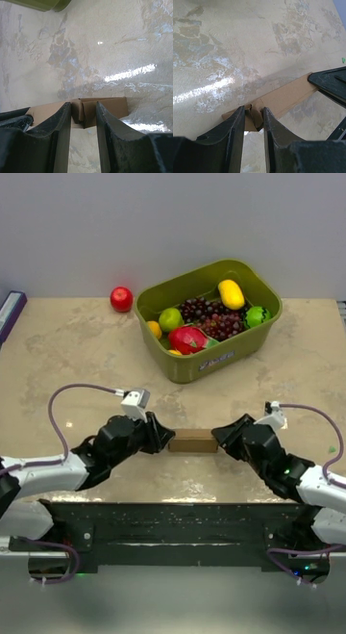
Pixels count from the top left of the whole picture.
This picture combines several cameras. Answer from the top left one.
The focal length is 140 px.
Operator: From the wrist camera, does the box near <115, 106> show up left or right of the gripper? Use a full sentence.
Robot: To bring the tool in line with the box near <115, 106>, nudge it right.
